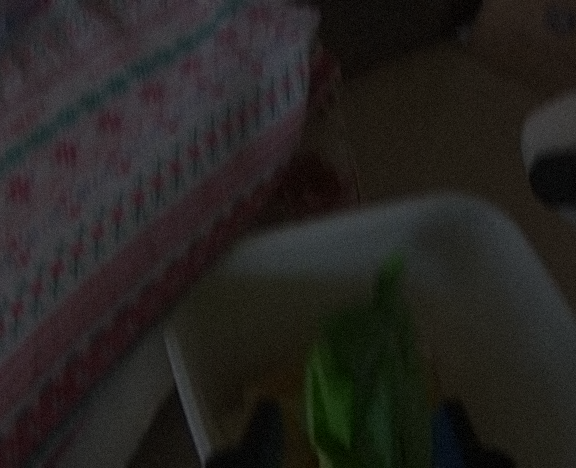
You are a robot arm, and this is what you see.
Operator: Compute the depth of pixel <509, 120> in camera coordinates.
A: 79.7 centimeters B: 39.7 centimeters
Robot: A: 79.7 centimeters
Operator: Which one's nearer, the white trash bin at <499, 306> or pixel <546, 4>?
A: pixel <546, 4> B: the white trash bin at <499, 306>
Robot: B: the white trash bin at <499, 306>
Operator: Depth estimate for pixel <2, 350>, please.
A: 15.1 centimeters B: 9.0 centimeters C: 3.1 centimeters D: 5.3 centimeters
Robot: A: 15.1 centimeters
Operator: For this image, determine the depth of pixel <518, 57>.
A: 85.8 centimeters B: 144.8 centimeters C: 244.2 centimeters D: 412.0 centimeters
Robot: A: 85.8 centimeters
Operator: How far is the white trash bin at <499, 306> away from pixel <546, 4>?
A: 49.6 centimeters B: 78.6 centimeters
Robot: B: 78.6 centimeters
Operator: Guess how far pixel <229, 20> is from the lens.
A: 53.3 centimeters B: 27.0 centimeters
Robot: B: 27.0 centimeters
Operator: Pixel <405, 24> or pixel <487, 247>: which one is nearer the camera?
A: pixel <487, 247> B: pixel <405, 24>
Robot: A: pixel <487, 247>
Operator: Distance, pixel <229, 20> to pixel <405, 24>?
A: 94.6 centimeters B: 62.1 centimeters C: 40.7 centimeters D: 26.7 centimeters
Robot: B: 62.1 centimeters
